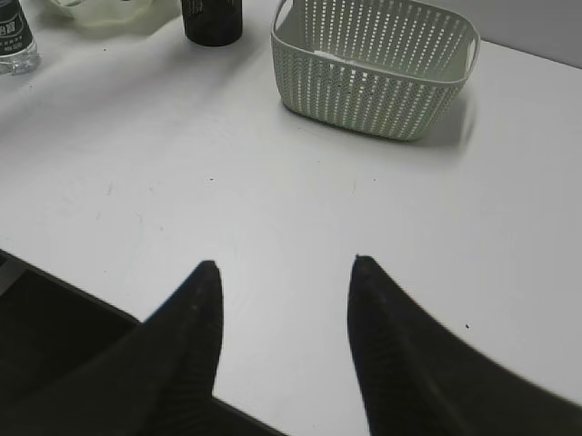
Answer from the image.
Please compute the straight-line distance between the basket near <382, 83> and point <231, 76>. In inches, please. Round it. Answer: 8 inches
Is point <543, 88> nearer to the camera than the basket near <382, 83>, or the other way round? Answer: The basket near <382, 83>
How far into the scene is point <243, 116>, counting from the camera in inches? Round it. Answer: 20 inches
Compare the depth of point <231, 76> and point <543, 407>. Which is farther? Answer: Point <231, 76>
